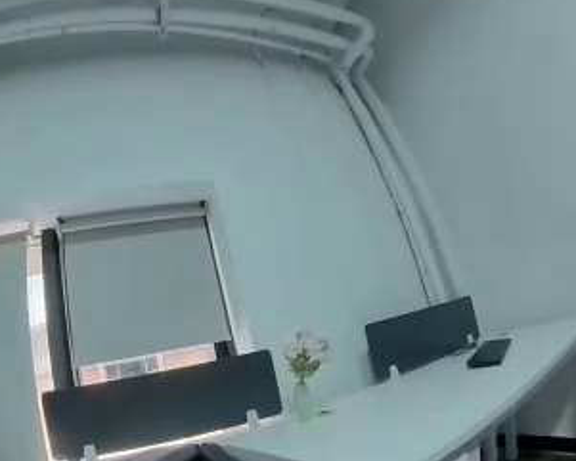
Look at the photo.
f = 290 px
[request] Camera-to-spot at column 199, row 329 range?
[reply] 44.8 inches
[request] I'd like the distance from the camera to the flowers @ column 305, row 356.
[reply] 31.4 inches
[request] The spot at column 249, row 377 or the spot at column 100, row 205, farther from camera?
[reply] the spot at column 100, row 205
